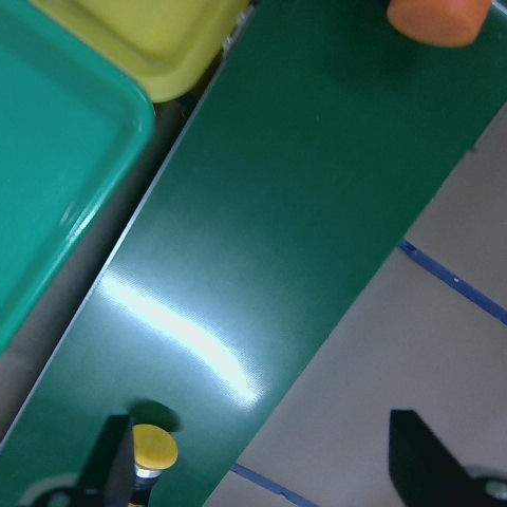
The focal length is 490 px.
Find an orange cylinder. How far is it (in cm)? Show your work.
Position in the image: (447, 23)
Opposite edges: (391, 23), (483, 23)
Span in pixels = 483 − 391 = 92 px
Real span ≈ 4.1 cm
Depth = focal length × real span / span in pixels = 490 × 4.1 / 92 = 21.8 cm
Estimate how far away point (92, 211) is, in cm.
33.3
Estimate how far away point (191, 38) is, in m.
0.31
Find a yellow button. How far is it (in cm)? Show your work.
Position in the image: (155, 451)
Opposite edges: (155, 426), (155, 469)
Span in pixels = 469 − 426 = 43 px
Real span ≈ 2.8 cm
Depth = focal length × real span / span in pixels = 490 × 2.8 / 43 = 31.9 cm
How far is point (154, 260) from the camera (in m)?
0.31
